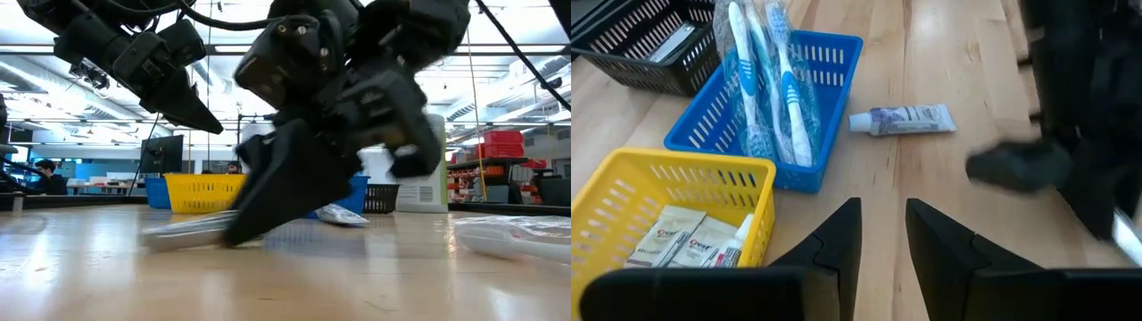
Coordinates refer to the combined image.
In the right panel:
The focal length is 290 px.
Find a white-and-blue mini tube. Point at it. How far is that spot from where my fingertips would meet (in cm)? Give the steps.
Where the fingertips would meet: pixel (885, 213), depth ≈ 11.0 cm
White-and-blue mini tube: pixel (903, 120), depth ≈ 26.0 cm
Forward = object depth − fingertip depth = 26.0 − 11.0 = 15.0 cm
Right of the fingertips ≈ 3.0 cm
Down from the fingertips ≈ -5.8 cm
Total distance = √(forward² + right² + down²) = √(15.0² + 3.0² + (-5.8)²) = 16.4 cm
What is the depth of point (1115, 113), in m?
0.162
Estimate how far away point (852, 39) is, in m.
0.264
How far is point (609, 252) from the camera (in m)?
0.184
